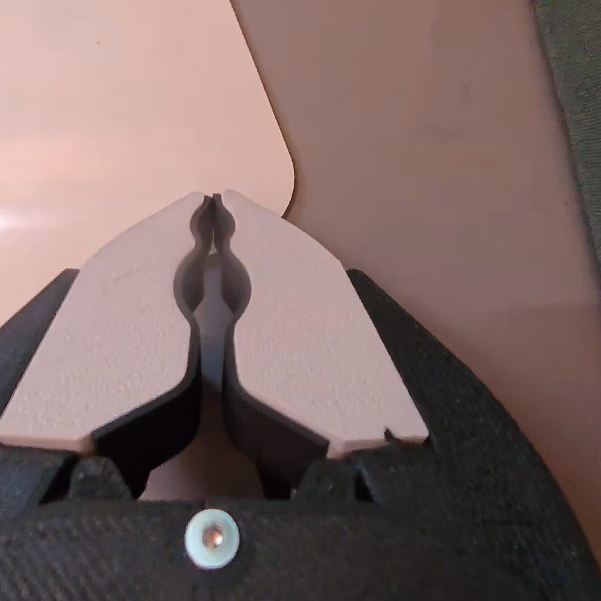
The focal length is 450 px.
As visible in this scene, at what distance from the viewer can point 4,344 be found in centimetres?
7.2

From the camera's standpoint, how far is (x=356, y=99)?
0.492 ft

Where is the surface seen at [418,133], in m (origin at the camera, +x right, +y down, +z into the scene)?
(0.038, -0.058, 0.154)

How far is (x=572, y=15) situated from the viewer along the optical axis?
14.6cm

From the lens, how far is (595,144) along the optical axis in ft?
0.487

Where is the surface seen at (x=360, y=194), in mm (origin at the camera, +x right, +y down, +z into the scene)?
(19, -36, 152)

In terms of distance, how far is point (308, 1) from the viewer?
0.145m

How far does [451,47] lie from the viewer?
155 mm

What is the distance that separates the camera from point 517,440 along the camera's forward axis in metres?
0.075

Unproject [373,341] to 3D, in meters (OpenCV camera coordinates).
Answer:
(0.012, 0.006, 0.086)

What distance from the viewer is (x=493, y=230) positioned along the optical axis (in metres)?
0.159

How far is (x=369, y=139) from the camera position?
15.1cm
